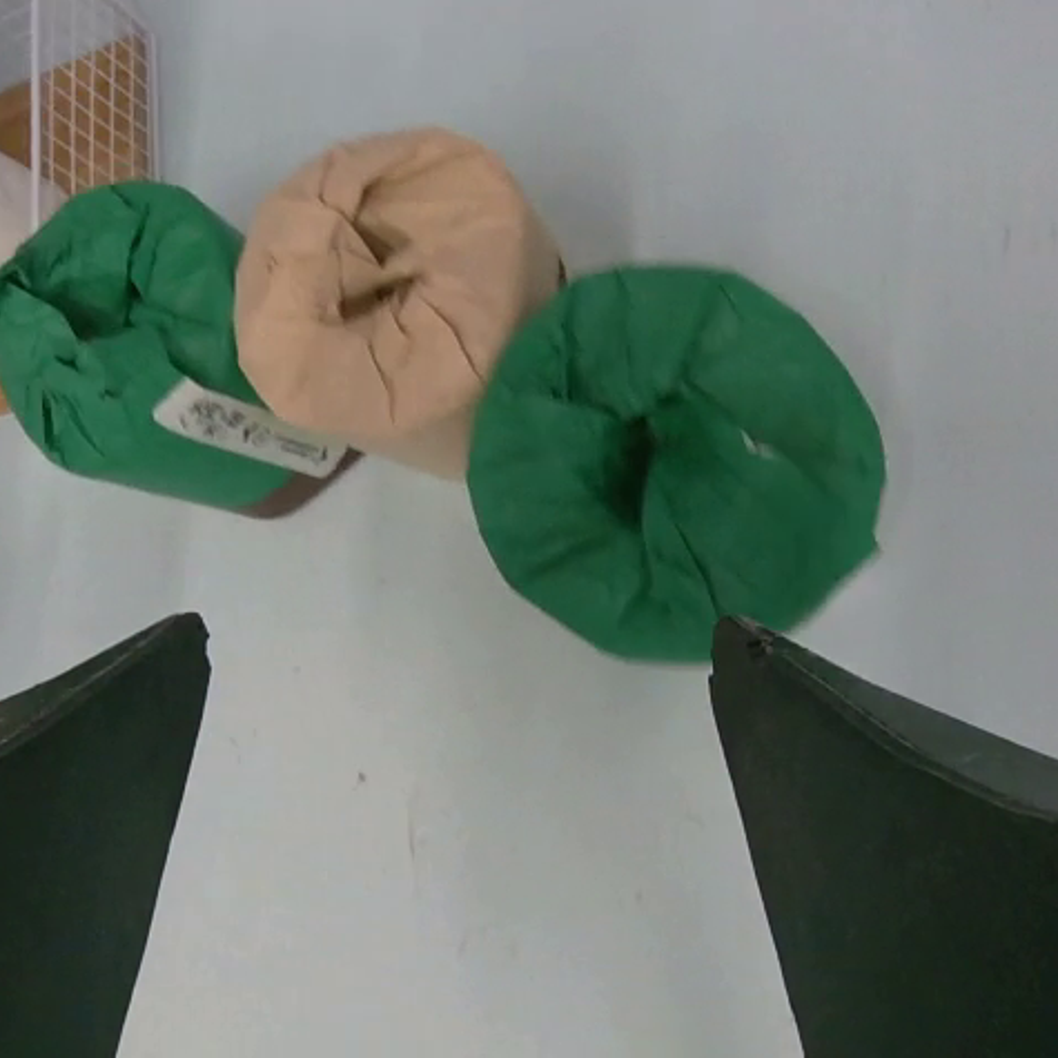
(1) In a horizontally flipped copy of this photo, is the green roll located at x=678, y=473 to the left or right of the tan roll located at x=395, y=266?
1) right
2) left
Solution: 2
(2) Which direction, as seen by the camera, would carry the tan roll located at x=395, y=266 toward the green roll located at x=678, y=473 rather than away from it: left or right?
1) left
2) right
Solution: 2
